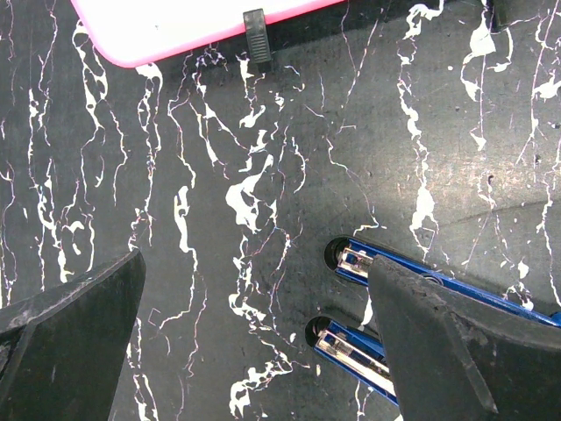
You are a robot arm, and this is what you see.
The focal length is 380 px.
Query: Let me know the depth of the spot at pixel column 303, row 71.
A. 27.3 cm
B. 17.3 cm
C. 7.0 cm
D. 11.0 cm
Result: A.
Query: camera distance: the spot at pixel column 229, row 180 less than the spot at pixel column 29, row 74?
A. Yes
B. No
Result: A.
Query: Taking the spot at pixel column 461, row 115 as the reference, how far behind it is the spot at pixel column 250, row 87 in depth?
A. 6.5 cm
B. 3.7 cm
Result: B.
